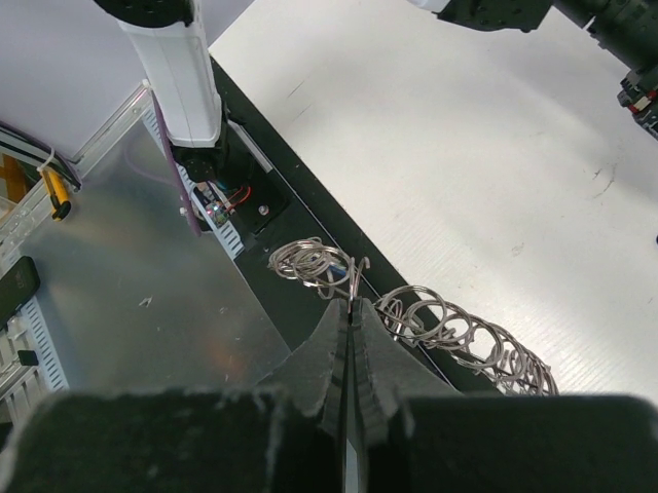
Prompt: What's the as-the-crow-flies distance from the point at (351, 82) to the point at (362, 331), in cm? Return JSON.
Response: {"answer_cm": 57.7}

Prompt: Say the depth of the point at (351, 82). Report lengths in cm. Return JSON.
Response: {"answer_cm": 62.7}

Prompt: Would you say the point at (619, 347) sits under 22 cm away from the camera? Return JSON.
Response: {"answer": false}

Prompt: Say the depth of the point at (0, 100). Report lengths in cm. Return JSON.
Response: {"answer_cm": 71.8}

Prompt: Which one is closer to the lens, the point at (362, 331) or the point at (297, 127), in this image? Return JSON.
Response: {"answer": "point at (362, 331)"}

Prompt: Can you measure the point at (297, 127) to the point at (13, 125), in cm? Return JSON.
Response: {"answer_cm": 48.5}

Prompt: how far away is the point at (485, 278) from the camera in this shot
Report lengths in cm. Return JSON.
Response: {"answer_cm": 47.9}

